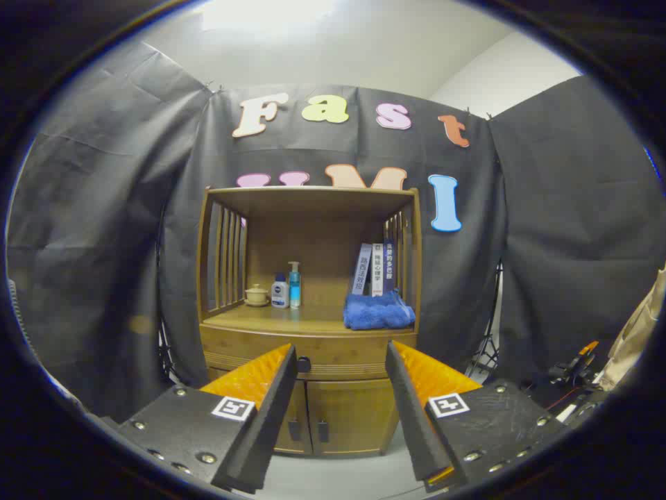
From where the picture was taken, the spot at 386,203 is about 64.2 cm away.
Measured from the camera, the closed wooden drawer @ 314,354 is 47.5 cm away.
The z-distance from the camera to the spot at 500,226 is 95.8 cm.
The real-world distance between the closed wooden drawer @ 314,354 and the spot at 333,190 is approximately 45.5 cm.
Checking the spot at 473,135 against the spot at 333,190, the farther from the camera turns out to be the spot at 473,135.
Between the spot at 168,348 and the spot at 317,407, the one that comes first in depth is the spot at 317,407.
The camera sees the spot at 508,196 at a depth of 95.0 cm.
